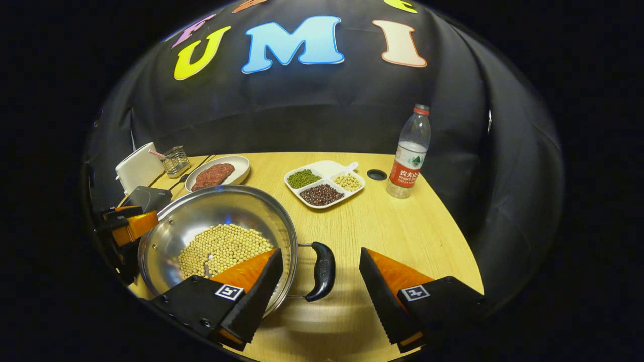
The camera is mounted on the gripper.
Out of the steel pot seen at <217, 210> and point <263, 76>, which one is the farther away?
Point <263, 76>.

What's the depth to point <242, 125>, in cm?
Around 53.3 cm.

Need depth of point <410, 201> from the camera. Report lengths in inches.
It's 13.1 in away.

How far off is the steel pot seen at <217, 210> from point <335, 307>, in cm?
Around 27.0 cm, point to point.

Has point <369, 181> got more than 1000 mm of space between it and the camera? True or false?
false

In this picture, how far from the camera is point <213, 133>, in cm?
It's roughly 55.3 cm from the lens.

